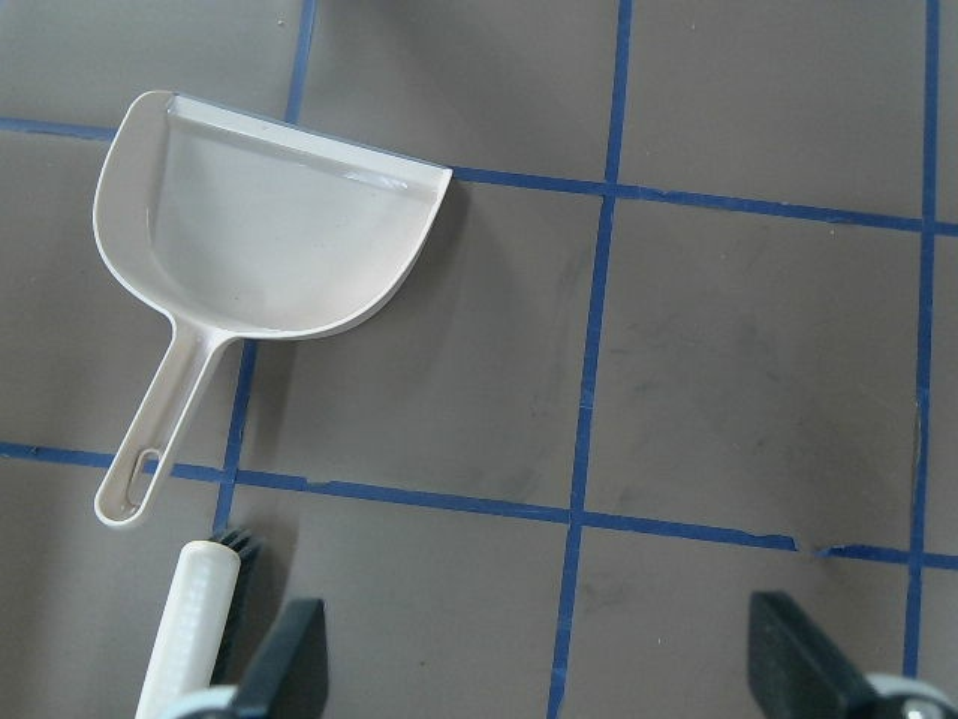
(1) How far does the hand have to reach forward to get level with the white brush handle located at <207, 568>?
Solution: Approximately 0.259 m.
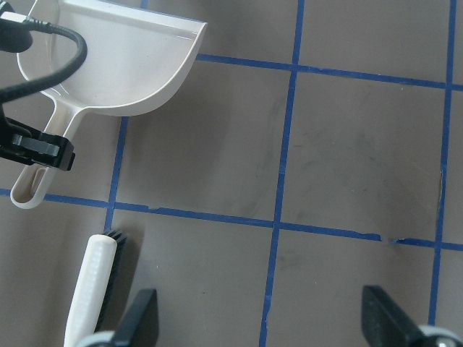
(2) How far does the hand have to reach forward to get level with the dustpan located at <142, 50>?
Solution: Approximately 0.276 m.
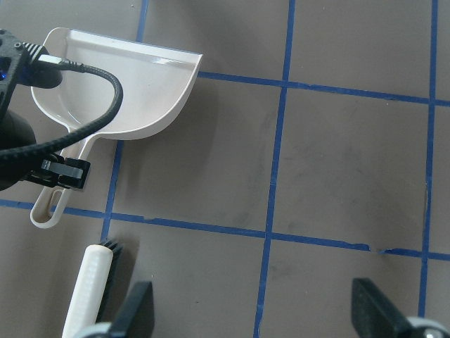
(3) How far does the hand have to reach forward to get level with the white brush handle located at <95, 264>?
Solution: Approximately 0.265 m.
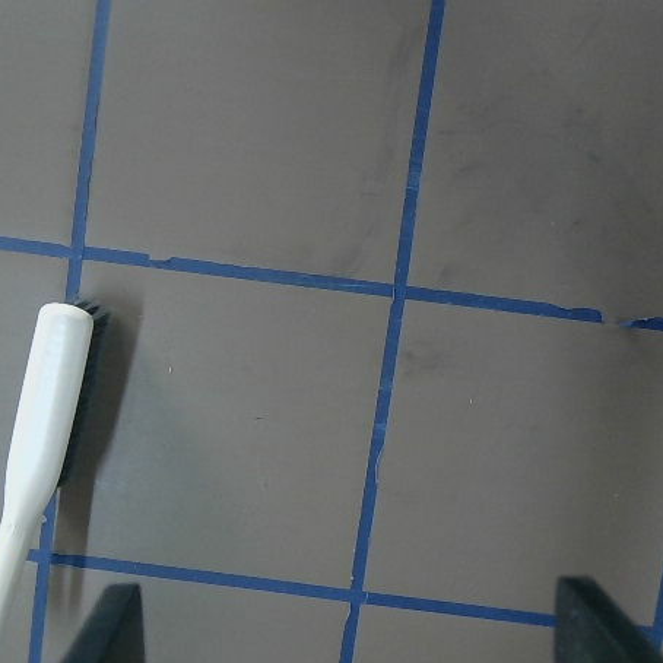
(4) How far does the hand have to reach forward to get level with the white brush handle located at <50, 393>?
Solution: Approximately 0.302 m.
